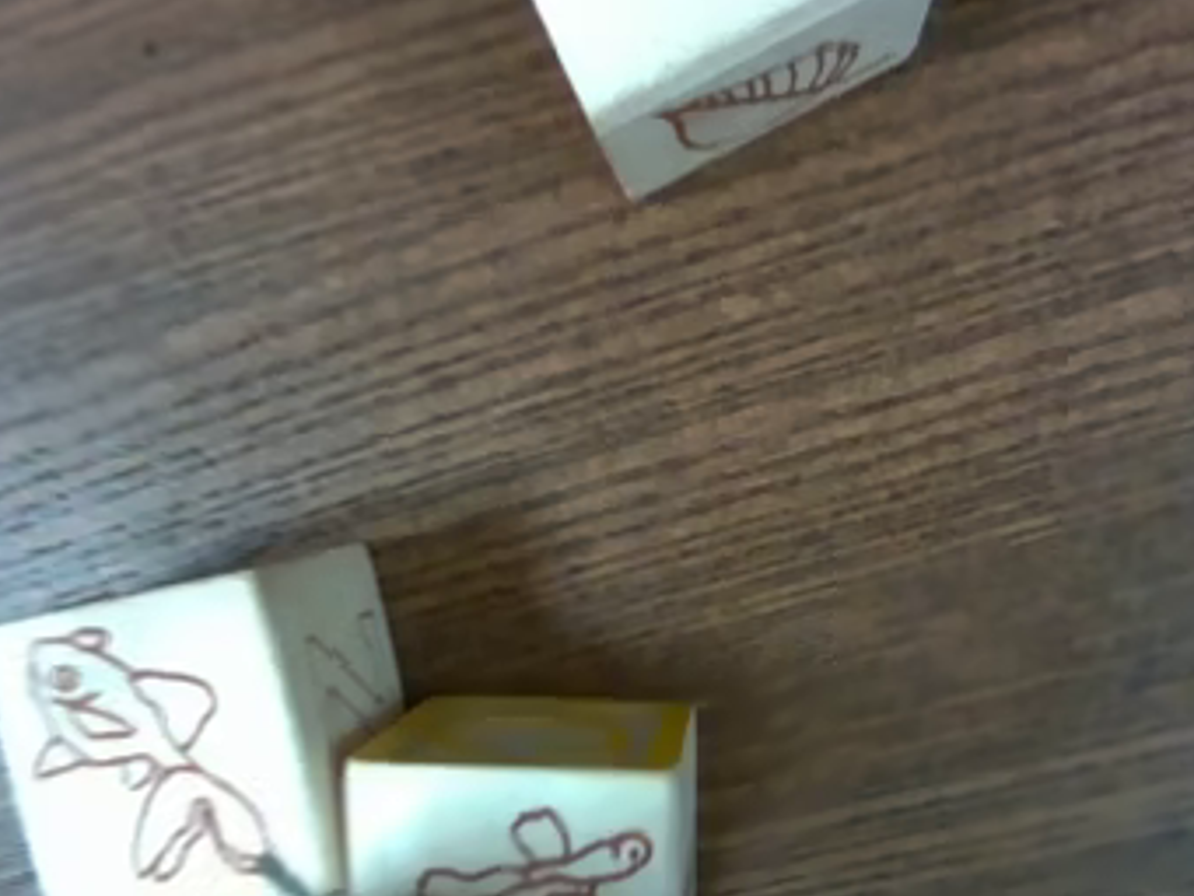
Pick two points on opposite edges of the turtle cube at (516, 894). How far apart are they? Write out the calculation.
Physical span ≈ 3.0 cm
Endpoints: (351, 894), (691, 894)
Apparent span = 691 - 351 = 340 px
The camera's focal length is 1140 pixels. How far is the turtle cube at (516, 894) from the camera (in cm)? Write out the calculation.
Distance = focal length * physical span / apparent span = 1140 * 3.0 / 340 = 10.1 cm
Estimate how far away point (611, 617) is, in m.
0.13
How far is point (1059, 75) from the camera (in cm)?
11.3
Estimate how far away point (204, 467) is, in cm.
13.0
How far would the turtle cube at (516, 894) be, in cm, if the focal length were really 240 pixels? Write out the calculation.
Distance = focal length * physical span / apparent span = 240 * 3.0 / 340 = 2.1 cm
